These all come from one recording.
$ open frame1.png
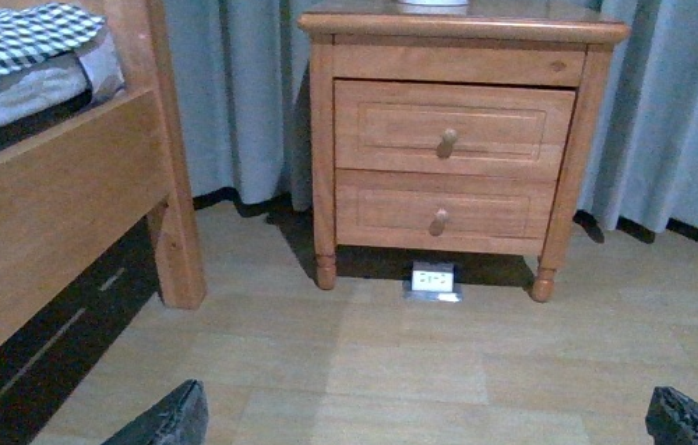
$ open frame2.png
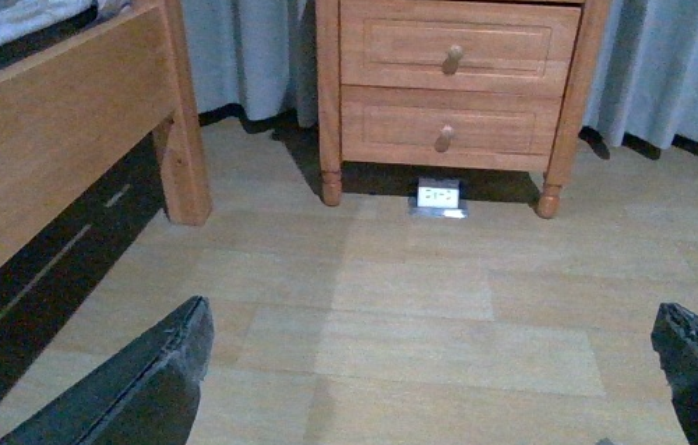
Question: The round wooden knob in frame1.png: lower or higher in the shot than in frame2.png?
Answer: lower

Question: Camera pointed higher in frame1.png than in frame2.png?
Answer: yes

